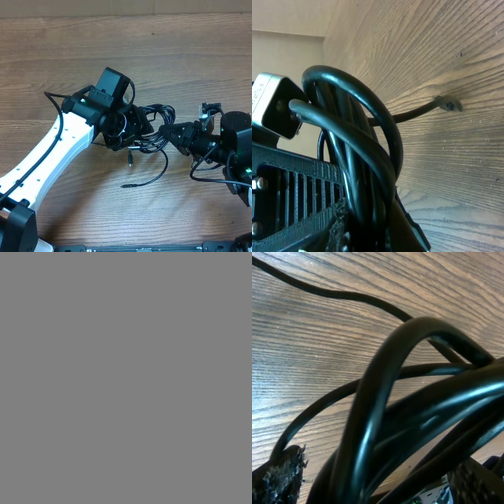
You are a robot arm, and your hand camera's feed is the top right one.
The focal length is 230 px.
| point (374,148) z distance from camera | 7.7 cm |
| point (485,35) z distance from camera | 22.5 cm |
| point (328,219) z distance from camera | 10.7 cm |
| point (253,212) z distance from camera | 10.9 cm |
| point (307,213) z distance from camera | 11.3 cm |
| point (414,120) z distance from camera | 35.7 cm |
